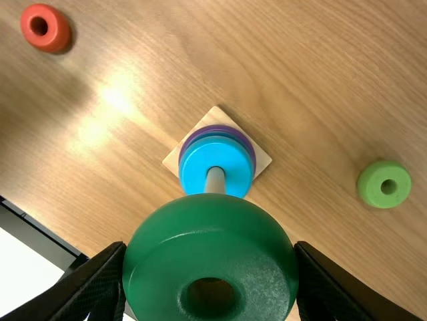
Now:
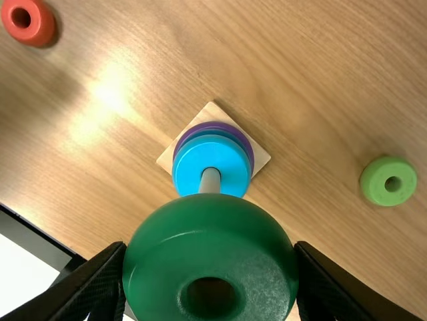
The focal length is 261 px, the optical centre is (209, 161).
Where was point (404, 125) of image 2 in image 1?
[398, 131]
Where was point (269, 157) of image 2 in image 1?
[270, 160]
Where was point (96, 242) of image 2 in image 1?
[101, 241]
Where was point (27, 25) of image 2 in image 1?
[44, 33]
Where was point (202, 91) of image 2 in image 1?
[207, 96]
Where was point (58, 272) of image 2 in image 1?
[63, 271]
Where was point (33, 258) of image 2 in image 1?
[39, 257]
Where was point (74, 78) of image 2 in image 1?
[85, 83]
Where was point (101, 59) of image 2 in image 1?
[111, 65]
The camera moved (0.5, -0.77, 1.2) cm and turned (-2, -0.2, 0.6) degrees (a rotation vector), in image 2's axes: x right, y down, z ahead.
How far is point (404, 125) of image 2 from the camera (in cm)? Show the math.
In image 1: (398, 131)
Lens distortion: small
With the camera's turn undone = (398, 131) rotated by (2, 0.2, -0.6) degrees = (400, 120)
Parallax in y = 120 - 125 = -5 px, too small to triangulate
Estimated depth ≈ 26.7 cm
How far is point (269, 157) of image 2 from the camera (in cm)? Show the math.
In image 1: (270, 160)
Lens distortion: small
With the camera's turn undone = (270, 160) rotated by (2, 0.2, -0.6) degrees = (271, 150)
Parallax in y = 150 - 157 = -7 px, too small to triangulate
Estimated depth ≈ 25.9 cm
